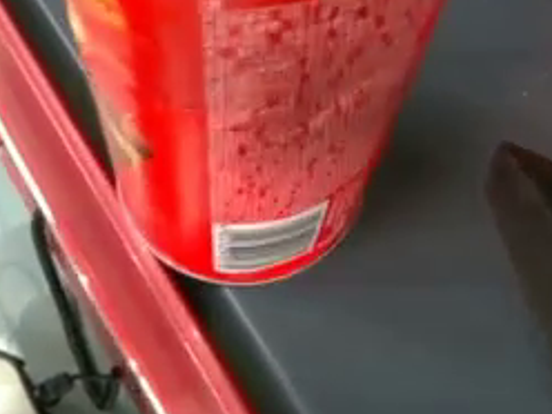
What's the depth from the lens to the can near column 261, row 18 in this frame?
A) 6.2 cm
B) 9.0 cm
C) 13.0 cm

B) 9.0 cm

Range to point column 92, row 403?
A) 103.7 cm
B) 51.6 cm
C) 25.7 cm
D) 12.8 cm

A) 103.7 cm

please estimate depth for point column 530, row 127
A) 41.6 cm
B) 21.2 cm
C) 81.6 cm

B) 21.2 cm

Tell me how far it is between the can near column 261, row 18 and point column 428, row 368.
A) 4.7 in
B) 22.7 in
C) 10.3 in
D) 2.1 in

A) 4.7 in

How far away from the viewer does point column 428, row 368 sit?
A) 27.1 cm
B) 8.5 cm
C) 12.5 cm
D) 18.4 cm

D) 18.4 cm

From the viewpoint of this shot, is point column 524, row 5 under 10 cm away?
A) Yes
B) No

B) No

